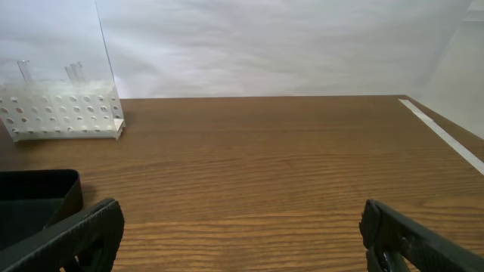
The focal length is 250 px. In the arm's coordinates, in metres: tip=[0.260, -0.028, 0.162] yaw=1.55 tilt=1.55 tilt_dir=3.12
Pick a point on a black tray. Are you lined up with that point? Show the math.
Black tray: pixel (41, 193)
Going straight down, the gripper lands: below the image
Error right in the image ≈ -0.264 m
Error up in the image ≈ 0.171 m
Image right, in the arm's axes = (cos(yaw), sin(yaw)) = (cos(1.55), sin(1.55)) = (0.021, 1.000)
Image up, in the arm's axes = (-sin(yaw), cos(yaw)) = (-1.000, 0.021)
Move = error right × image right + error up × image up = -0.264 × (0.021, 1.000) + 0.171 × (-1.000, 0.021) = (-0.177, -0.260) m
New position = tip + move = (0.260, -0.028) + (-0.177, -0.260) = (0.083, -0.288) m
Length of the move = √((-0.177)² + (-0.260)²) = 0.315 m
Lined up (within 0.02 m)? 0.315 ≥ 0.02, so no
